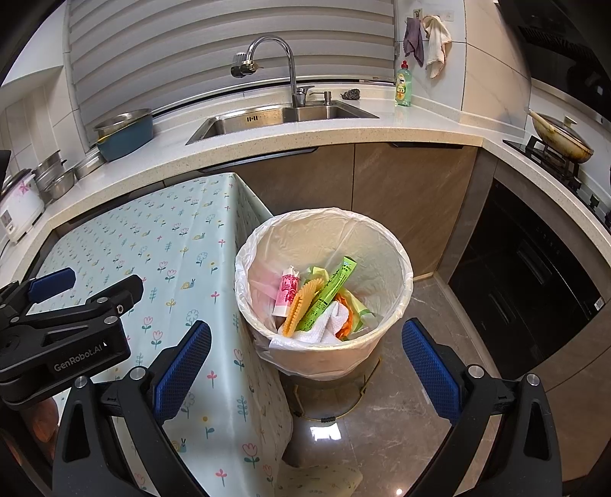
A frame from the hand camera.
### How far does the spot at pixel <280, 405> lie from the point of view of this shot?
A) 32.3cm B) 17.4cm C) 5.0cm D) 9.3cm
A) 32.3cm

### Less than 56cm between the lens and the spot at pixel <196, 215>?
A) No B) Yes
B) Yes

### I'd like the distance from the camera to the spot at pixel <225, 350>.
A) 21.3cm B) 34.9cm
A) 21.3cm

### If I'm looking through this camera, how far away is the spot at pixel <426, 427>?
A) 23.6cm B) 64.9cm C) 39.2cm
B) 64.9cm

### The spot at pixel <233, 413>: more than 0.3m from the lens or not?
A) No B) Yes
A) No

